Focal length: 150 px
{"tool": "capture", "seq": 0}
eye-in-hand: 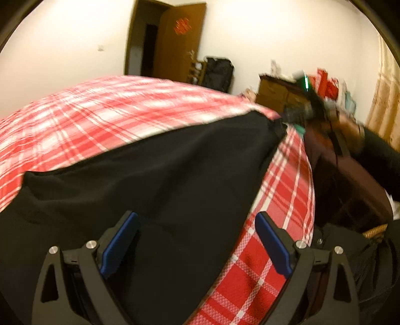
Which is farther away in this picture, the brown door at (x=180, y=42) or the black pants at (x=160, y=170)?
The brown door
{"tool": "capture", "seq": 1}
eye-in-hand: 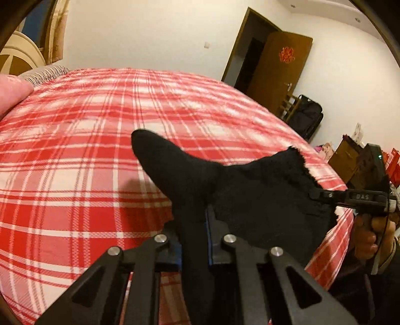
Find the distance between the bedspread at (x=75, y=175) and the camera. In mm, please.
Approximately 175 millimeters
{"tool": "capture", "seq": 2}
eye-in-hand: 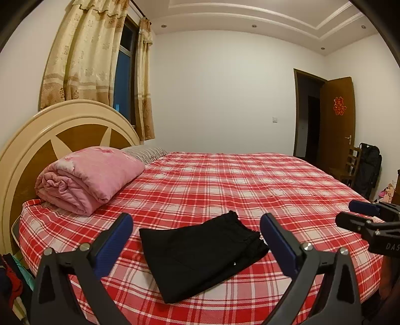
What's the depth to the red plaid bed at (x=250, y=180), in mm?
Approximately 849 millimeters
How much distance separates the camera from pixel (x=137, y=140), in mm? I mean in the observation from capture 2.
Approximately 1800 millimeters
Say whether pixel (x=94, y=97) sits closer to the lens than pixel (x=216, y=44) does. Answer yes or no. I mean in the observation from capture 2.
Yes
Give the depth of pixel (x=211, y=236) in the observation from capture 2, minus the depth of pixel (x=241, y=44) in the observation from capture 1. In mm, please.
-2452 millimeters
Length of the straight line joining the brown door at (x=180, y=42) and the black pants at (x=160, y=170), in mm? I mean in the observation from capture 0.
Approximately 2966 millimeters
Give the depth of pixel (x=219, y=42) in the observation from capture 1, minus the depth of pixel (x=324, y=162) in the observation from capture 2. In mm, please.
-607 millimeters
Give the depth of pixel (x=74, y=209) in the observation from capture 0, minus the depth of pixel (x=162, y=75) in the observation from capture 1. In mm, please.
-785 millimeters
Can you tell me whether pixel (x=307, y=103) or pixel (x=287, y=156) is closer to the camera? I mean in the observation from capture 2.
Pixel (x=287, y=156)
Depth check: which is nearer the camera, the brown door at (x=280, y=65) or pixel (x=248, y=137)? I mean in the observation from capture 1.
Pixel (x=248, y=137)
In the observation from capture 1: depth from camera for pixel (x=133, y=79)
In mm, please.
Approximately 666 millimeters
